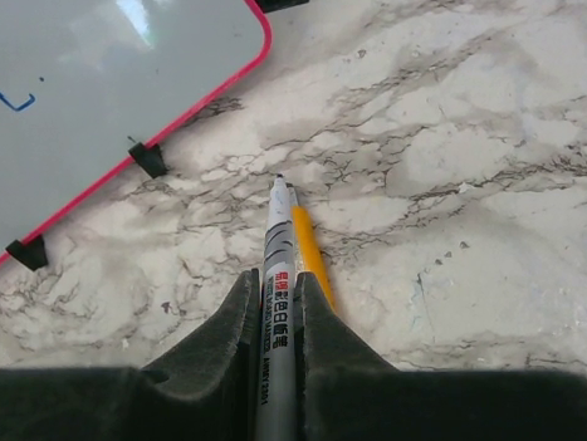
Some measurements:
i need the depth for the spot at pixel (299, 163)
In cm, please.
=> 36.8 cm
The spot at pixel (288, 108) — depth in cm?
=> 38.5 cm
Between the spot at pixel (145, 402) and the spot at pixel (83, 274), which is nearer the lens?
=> The spot at pixel (145, 402)
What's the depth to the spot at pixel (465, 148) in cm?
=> 32.0 cm
